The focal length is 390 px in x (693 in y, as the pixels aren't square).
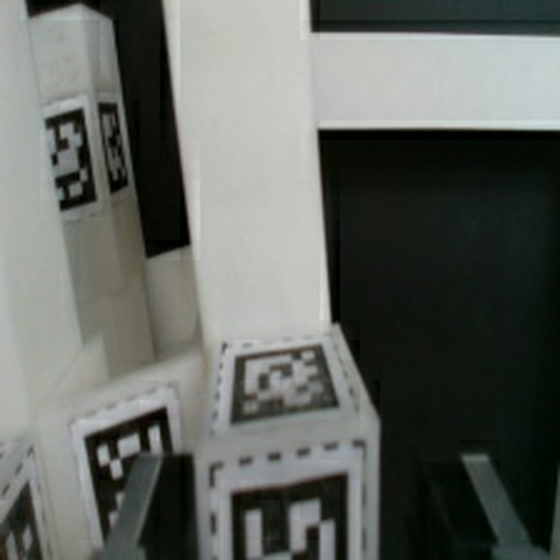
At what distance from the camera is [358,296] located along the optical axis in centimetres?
20.3

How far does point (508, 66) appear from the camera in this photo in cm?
15.8

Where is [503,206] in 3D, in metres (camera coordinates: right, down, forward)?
(0.109, -0.019, 0.196)

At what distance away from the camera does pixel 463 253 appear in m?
0.200

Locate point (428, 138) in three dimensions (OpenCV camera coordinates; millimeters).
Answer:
(70, -37, 192)

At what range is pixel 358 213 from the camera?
19.7cm

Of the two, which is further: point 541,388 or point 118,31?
point 541,388

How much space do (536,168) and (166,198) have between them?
181 millimetres

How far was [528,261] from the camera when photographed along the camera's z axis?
0.199 meters

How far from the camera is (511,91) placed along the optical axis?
0.524ft

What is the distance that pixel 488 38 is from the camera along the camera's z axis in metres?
0.157

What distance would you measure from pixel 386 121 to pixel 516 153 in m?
0.079

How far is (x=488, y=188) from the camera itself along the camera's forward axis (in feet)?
0.640

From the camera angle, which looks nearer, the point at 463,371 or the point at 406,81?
the point at 406,81

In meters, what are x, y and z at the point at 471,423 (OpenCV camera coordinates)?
(0.100, 0.045, 0.212)

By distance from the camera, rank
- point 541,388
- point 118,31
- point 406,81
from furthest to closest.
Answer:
point 541,388
point 118,31
point 406,81

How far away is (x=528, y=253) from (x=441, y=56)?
0.085 meters

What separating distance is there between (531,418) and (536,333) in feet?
0.087

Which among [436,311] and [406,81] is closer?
[406,81]

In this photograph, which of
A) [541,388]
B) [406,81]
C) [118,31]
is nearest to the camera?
[406,81]

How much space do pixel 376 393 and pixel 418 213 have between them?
57 millimetres

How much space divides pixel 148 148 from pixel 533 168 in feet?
0.613

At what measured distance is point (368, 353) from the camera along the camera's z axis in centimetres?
20.8
